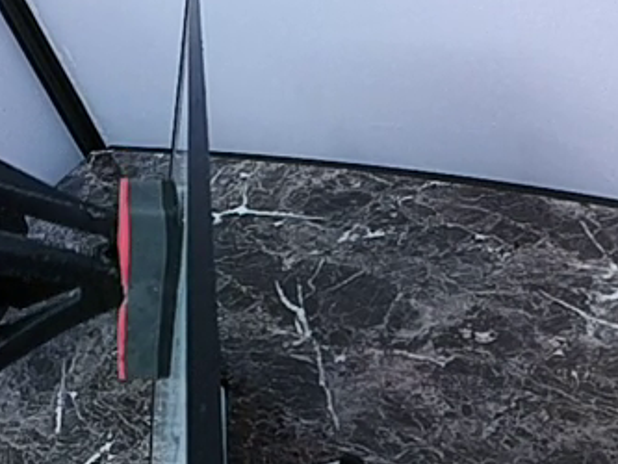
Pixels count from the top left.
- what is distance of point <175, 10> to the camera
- Roughly 690mm from the viewpoint.
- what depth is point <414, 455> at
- Estimated at 390mm.
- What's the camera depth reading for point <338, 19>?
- It's about 593mm away.
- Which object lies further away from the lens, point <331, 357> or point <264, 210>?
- I think point <264, 210>.
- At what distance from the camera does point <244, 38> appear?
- Depth: 670mm.
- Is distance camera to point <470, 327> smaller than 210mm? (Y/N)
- N
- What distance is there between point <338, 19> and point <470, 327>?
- My estimate is 316mm.
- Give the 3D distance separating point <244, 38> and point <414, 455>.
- My estimate is 471mm.
